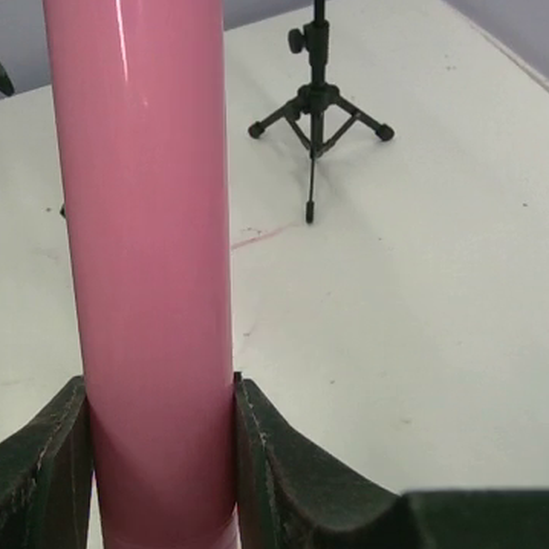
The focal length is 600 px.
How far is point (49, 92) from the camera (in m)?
0.834
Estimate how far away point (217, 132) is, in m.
0.112
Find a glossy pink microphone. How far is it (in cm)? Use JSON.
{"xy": [132, 8], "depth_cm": 9.9}
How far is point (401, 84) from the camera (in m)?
0.737
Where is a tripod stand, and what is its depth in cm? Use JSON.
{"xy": [312, 100], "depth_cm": 60.2}
